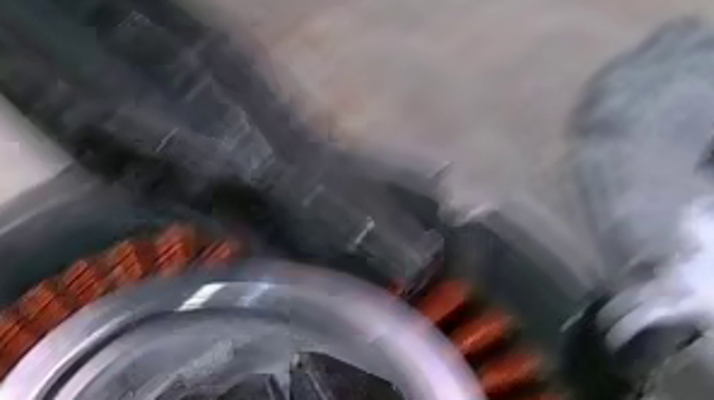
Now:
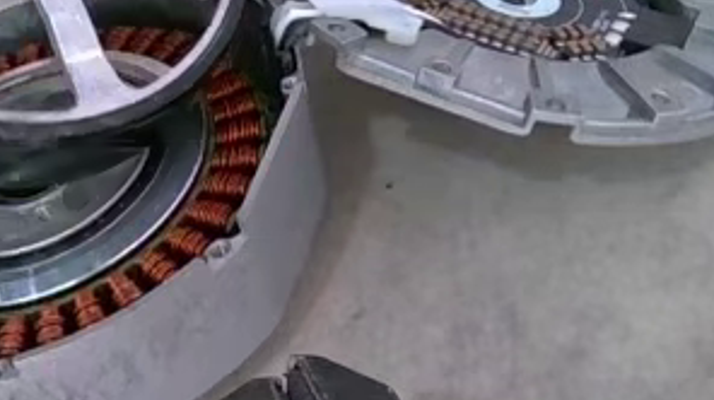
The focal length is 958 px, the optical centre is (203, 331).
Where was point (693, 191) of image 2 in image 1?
out of view
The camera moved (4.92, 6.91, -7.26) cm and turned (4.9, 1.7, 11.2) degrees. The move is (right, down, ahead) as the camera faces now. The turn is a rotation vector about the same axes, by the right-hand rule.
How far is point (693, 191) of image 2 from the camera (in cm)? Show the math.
Match in image 1: out of view, so can't triangulate
Estimated depth ≈ 13.3 cm
